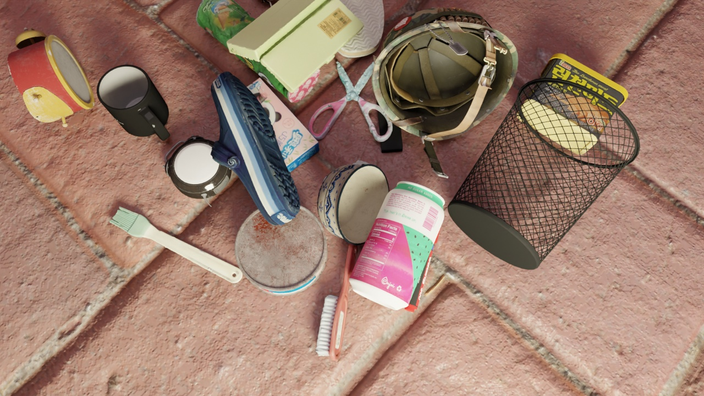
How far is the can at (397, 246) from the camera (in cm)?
70.7
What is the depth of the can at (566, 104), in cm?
80.1
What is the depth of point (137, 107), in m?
0.738
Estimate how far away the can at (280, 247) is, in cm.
73.1
